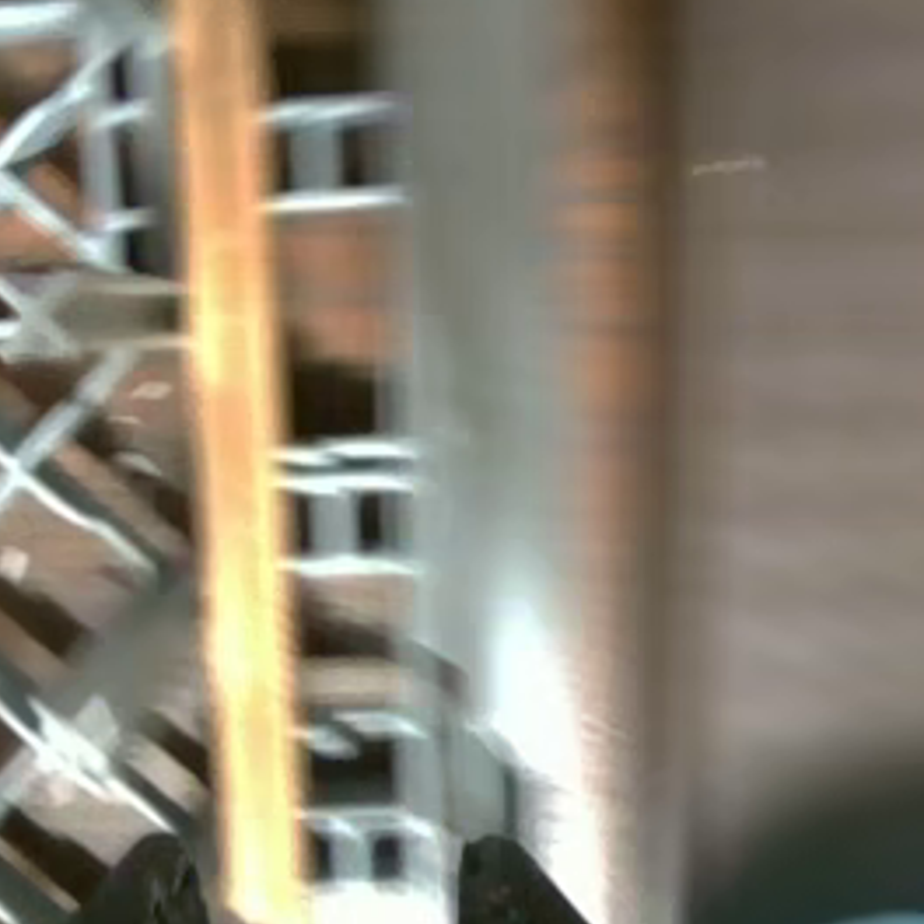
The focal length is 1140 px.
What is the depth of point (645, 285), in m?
0.21
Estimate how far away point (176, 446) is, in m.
0.21
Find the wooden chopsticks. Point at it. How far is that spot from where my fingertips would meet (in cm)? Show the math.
Where the fingertips would meet: pixel (298, 901), depth ≈ 9.5 cm
Wooden chopsticks: pixel (232, 498), depth ≈ 20.1 cm
Ahead = object depth - fingertip depth = 20.1 - 9.5 = 10.6 cm
Right of the fingertips ≈ -1.3 cm
Down from the fingertips ≈ -3.4 cm
Distance = √(ahead² + right² + down²) = √(10.6² + (-1.3)² + (-3.4)²) = 11.2 cm
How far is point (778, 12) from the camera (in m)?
0.20
